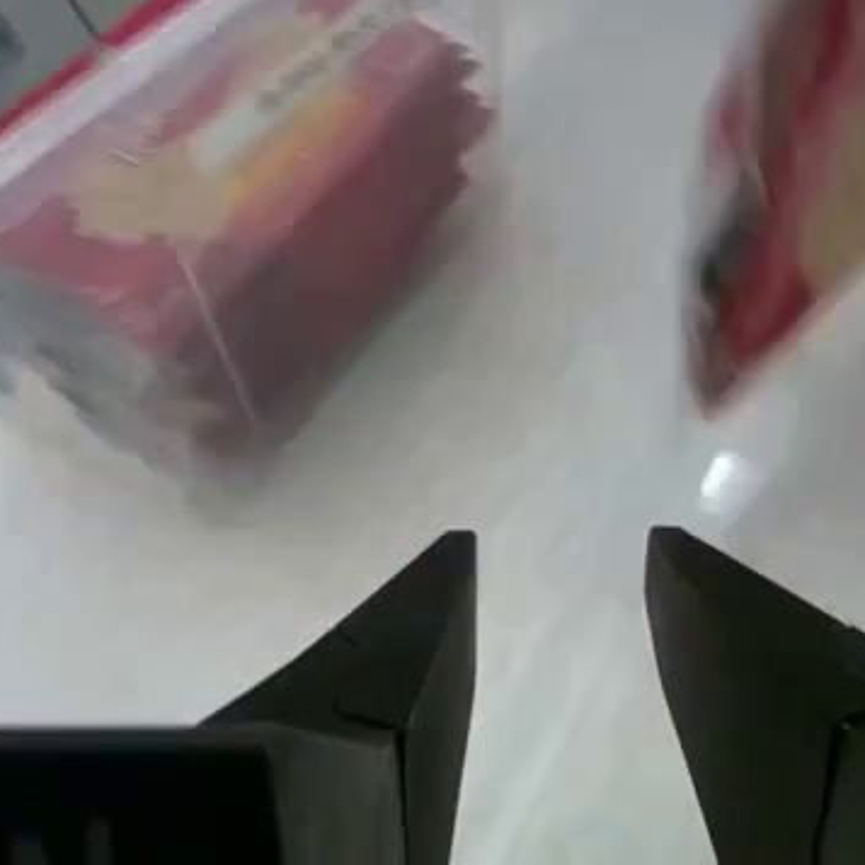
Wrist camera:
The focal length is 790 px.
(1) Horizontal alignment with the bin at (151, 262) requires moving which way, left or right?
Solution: Left, that's it.
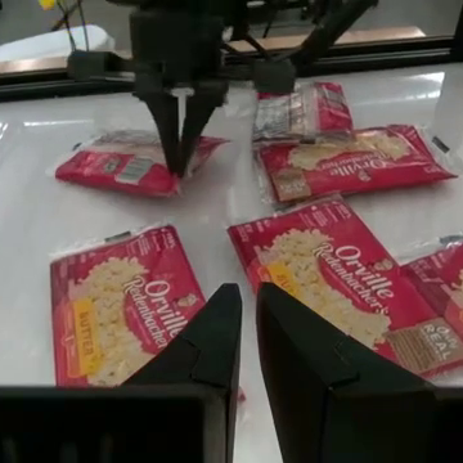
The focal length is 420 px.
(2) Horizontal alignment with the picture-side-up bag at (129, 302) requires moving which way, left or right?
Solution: Left, that's it.
